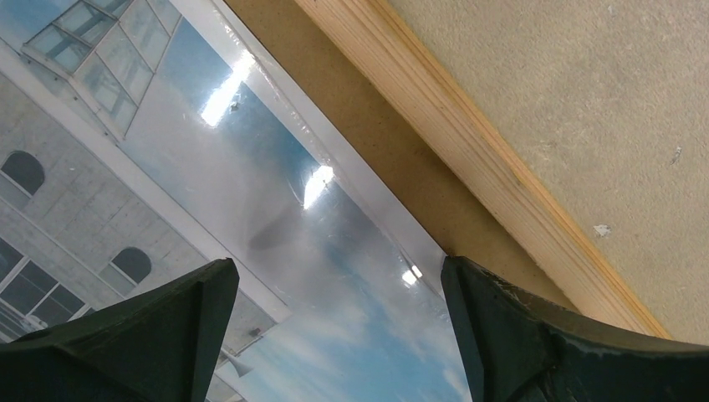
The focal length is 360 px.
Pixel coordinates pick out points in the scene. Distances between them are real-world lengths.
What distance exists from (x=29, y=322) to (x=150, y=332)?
172 mm

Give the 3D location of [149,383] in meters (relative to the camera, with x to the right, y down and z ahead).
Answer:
(-0.051, 0.044, 0.087)

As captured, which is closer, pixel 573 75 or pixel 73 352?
pixel 73 352

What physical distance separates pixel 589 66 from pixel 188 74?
5.68 inches

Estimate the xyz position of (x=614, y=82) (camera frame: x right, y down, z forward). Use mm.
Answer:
(89, -42, 124)

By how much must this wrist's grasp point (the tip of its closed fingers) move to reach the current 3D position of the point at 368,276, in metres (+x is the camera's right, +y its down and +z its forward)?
(0.012, 0.007, 0.013)

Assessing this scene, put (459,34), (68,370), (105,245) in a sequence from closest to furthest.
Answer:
(68,370) → (459,34) → (105,245)

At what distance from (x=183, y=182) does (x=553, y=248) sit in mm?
157

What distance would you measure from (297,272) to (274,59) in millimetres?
90

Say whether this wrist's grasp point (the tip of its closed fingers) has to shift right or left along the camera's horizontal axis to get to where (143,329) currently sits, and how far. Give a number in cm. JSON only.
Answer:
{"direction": "left", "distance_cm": 4.4}

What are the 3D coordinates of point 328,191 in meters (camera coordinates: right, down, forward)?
(-0.013, -0.005, 0.147)

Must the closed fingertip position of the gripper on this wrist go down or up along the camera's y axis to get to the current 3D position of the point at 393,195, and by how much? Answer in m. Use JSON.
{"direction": "up", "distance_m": 0.029}

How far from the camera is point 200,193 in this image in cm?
15.3

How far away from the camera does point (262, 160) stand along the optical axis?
14.5 cm

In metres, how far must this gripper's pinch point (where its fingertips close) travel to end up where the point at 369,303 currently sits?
0.030

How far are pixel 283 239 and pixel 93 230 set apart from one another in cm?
9.1

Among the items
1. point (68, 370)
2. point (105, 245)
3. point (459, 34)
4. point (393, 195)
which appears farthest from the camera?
point (105, 245)

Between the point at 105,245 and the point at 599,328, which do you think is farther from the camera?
the point at 105,245

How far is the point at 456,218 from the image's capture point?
0.483ft

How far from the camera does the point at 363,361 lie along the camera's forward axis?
0.180 metres

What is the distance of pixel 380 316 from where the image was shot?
168 mm

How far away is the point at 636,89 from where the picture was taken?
0.124 meters

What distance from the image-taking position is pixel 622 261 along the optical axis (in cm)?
14.9

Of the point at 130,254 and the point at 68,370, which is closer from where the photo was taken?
the point at 68,370

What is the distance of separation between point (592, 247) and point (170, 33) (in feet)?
0.603

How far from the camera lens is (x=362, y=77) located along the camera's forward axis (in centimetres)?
12.9

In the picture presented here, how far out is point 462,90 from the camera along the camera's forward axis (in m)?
0.130
